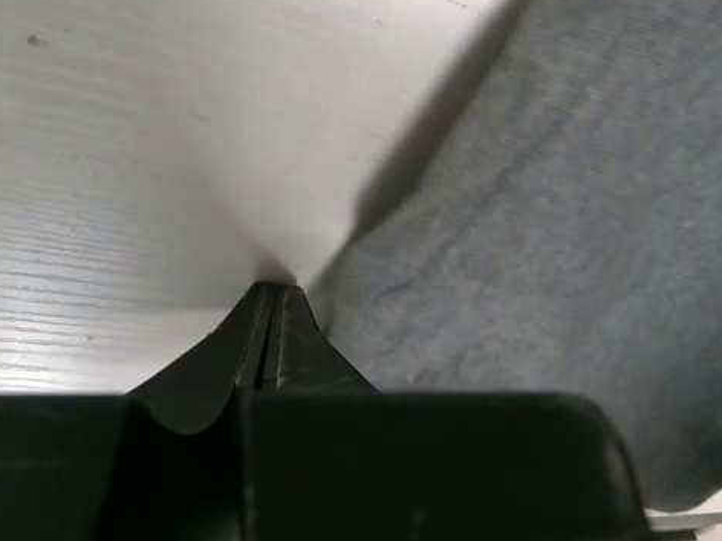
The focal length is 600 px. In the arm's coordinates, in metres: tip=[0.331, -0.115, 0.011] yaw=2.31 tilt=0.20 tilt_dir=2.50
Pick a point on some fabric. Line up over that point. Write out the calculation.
Fabric: at (592, 243)
Spot straight below the gripper: (275, 297)
Offset right in the image ≈ 0.075 m
Offset up in the image ≈ 0.014 m
Image right, in the arm's axes = (cos(yaw), sin(yaw)) = (cos(2.31), sin(2.31)) = (-0.674, 0.739)
Image up, in the arm's axes = (-sin(yaw), cos(yaw)) = (-0.739, -0.674)
Move = offset right × image right + offset up × image up = 0.075 × (-0.674, 0.739) + 0.014 × (-0.739, -0.674) = (-0.061, 0.046) m
Goal = tip + move = (0.331, -0.115) + (-0.061, 0.046) = (0.270, -0.069) m
Distance to move = √((-0.061)² + 0.046²) = 0.076 m
Lined up already (within 0.02 m)? 0.076 ≥ 0.02, so no
